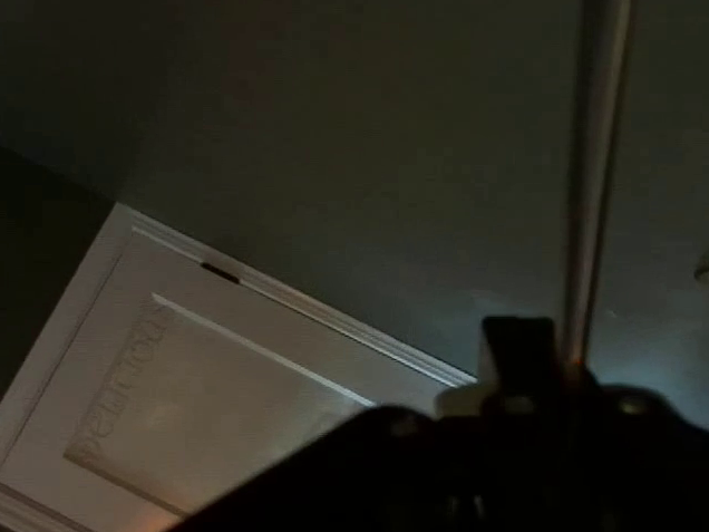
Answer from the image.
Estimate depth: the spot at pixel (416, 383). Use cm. About 173.0cm from the camera.
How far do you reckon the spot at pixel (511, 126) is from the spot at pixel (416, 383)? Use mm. The distance is about 1234mm.
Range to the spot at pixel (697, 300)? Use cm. Close to 66.6cm.
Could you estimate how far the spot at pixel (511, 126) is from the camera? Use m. About 0.544m.
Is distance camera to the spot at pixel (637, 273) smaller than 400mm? No.
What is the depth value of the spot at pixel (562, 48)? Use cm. It's 42.5cm away.
